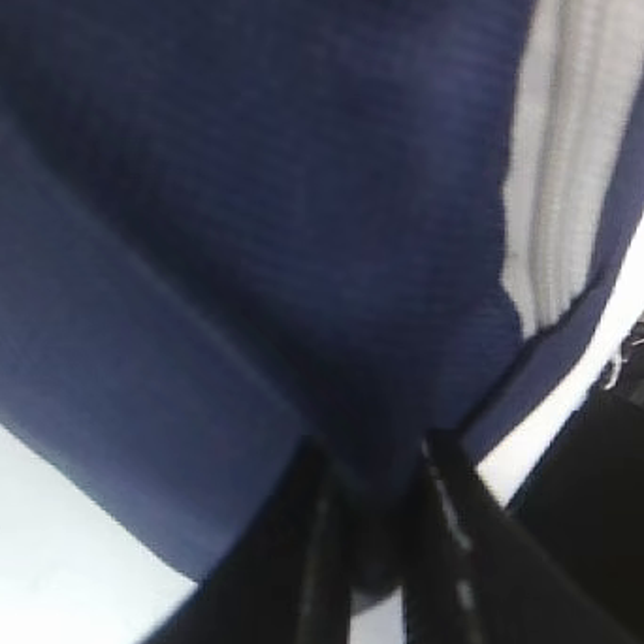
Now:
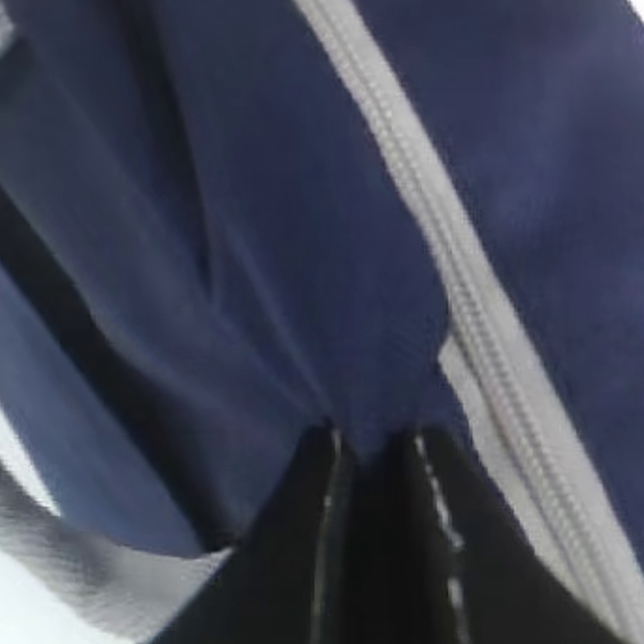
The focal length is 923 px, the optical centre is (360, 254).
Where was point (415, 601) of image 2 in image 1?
on the gripper
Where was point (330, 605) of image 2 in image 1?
on the gripper
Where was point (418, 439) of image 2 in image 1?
on the gripper
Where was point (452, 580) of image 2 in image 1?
on the gripper
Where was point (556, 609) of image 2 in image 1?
on the gripper
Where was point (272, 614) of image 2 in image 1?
on the gripper
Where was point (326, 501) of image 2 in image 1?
on the gripper
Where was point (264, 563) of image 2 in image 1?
on the gripper
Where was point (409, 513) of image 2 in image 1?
on the gripper
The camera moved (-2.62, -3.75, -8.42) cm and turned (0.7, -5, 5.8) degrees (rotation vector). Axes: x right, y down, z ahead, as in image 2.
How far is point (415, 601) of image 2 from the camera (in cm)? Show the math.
Match in image 1: it moves with the camera, so can't triangulate
Depth ≈ 9.3 cm
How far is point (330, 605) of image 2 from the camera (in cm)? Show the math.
Match in image 1: it moves with the camera, so can't triangulate
Depth ≈ 8.1 cm
